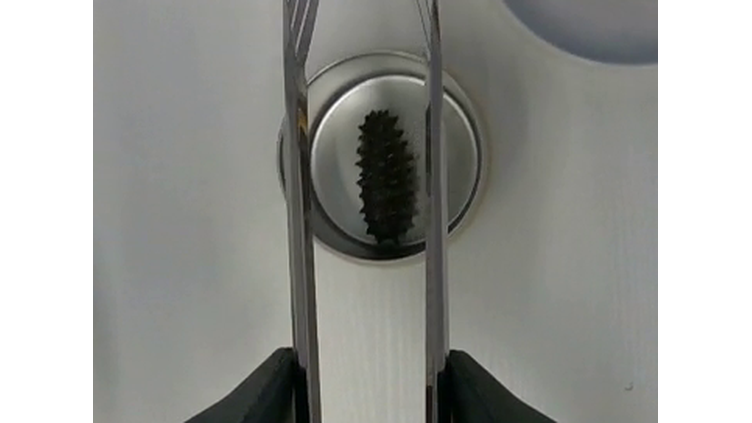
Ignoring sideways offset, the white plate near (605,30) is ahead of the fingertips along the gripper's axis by 0.228 metres.
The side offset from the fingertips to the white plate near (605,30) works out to 0.123 metres to the right.
